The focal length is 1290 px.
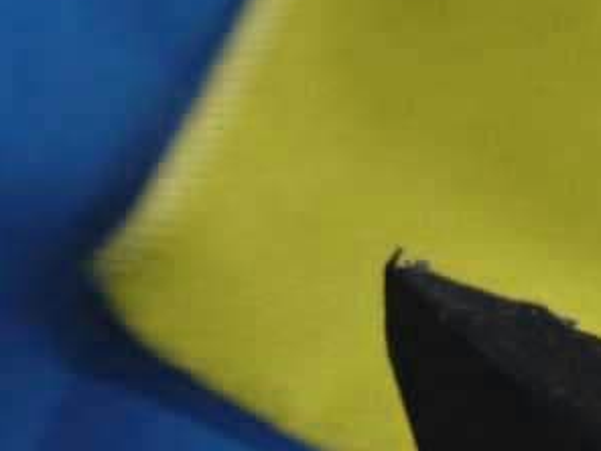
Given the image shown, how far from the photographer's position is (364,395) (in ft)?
0.622

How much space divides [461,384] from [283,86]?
0.086m

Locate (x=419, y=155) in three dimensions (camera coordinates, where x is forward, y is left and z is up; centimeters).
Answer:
(20.7, -1.9, 1.1)

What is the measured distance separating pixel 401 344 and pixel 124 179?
61mm

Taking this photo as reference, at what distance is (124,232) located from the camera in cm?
19.7

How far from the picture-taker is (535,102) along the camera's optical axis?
0.213 m

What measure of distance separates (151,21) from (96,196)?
0.106 ft

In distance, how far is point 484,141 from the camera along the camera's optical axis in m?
0.209

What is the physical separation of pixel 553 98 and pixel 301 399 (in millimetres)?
66

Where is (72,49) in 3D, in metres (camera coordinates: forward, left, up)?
(0.206, 0.037, 0.028)

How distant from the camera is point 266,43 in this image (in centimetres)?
21.2

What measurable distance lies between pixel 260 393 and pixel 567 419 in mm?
85

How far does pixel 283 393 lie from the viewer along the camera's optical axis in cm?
18.8

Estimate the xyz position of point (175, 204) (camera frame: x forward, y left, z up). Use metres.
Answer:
(0.199, 0.019, 0.003)

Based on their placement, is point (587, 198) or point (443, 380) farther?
point (587, 198)

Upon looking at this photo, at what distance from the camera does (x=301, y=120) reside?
0.679ft

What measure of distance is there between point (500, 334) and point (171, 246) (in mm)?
75

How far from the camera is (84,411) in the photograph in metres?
0.185

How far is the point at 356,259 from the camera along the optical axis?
0.651ft

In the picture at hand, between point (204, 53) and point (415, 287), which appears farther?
point (204, 53)

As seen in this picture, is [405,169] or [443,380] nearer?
[443,380]
